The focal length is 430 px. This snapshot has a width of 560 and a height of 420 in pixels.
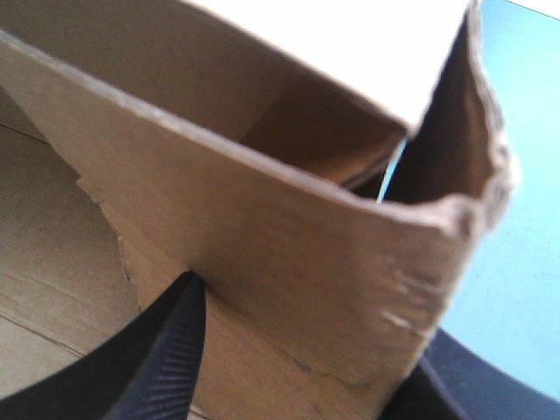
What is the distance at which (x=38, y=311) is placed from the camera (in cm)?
21.1

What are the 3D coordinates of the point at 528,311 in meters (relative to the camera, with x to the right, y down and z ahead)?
(0.130, 0.063, 0.227)

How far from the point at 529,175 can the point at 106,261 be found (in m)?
0.265

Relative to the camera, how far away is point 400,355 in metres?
0.086

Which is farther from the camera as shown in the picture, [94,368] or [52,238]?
[52,238]

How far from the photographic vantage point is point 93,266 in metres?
0.228

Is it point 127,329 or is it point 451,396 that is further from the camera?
point 127,329

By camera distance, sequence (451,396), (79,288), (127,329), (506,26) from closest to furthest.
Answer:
(451,396)
(127,329)
(79,288)
(506,26)

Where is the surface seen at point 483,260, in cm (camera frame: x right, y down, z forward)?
(11.4, 4.0, 24.4)

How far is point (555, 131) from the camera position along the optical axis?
312 millimetres

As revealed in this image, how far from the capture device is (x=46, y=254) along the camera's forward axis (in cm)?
23.0

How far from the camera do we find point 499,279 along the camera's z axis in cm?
23.7

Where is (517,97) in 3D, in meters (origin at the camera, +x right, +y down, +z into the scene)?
(0.182, -0.070, 0.333)

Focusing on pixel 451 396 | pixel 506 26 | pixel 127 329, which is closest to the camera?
pixel 451 396

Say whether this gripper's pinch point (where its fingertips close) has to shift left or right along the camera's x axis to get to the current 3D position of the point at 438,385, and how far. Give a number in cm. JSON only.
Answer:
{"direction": "right", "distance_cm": 2.4}

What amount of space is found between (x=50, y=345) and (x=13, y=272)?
1.84 inches

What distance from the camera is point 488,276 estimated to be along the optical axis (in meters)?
0.238

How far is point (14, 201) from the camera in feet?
0.820

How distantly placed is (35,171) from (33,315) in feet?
0.313

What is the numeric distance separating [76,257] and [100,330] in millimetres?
44

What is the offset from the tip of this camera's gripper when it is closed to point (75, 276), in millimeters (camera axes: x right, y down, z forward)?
(-105, 13, 101)

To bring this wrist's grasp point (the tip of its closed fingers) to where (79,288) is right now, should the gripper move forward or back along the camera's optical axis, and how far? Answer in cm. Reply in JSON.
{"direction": "forward", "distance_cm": 9.7}

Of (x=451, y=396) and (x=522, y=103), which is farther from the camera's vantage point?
(x=522, y=103)

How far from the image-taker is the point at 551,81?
0.347 meters

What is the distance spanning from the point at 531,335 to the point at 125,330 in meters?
0.210

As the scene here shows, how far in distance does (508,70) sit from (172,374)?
36.2 centimetres

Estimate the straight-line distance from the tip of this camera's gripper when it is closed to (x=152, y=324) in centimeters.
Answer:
4.3
